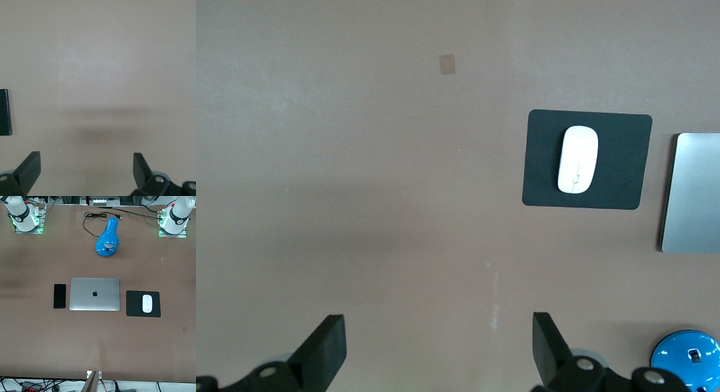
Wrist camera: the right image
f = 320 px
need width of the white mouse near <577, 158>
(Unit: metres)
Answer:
0.059 m
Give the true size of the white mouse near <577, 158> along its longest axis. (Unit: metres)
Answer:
0.111 m
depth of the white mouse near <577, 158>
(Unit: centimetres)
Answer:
51.5 cm
